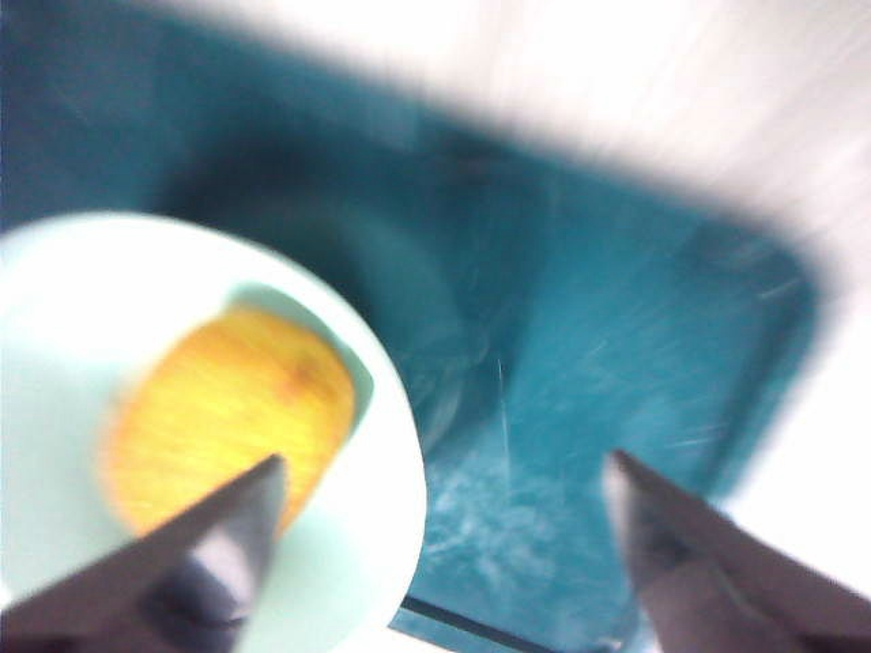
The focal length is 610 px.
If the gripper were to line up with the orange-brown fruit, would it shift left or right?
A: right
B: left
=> B
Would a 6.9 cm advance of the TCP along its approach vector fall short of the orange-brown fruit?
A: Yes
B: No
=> B
